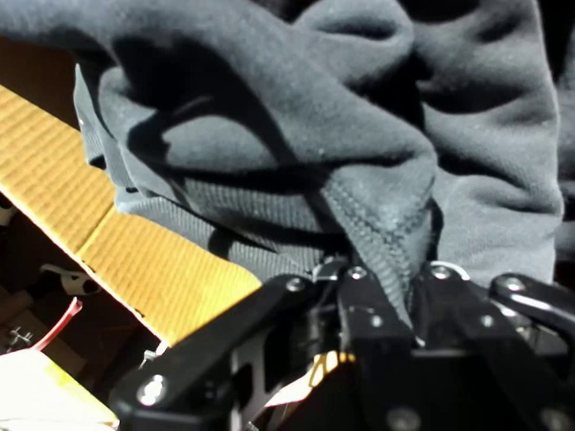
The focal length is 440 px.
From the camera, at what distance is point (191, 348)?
0.318ft

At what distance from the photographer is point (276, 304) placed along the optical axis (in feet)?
0.371

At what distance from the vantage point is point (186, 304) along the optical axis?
0.340 meters

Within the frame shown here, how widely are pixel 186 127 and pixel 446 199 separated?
93 mm

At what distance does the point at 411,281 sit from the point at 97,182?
24.3cm

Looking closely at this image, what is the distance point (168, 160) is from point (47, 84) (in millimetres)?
201

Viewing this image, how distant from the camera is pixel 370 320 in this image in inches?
3.91

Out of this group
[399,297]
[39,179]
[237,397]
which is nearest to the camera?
[237,397]

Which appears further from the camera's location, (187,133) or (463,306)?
(187,133)

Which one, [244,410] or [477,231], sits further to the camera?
[477,231]

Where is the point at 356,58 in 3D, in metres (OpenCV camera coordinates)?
(0.021, -0.048, 0.133)

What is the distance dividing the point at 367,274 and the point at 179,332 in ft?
0.758

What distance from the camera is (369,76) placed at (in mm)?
135

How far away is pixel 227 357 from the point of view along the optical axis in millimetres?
94

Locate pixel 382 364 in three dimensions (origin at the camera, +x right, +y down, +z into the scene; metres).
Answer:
(0.018, 0.029, 0.084)

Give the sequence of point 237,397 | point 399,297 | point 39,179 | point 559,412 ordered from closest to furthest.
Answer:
1. point 559,412
2. point 237,397
3. point 399,297
4. point 39,179

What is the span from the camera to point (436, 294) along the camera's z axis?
12.1cm

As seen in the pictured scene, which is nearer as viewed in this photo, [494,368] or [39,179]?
[494,368]

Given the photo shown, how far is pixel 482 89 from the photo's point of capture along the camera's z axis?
140 millimetres

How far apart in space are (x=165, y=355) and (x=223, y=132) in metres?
0.072

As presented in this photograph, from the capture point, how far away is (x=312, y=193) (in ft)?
0.468

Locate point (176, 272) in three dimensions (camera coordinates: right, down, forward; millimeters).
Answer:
(-85, 44, 342)

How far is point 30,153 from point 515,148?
0.870ft
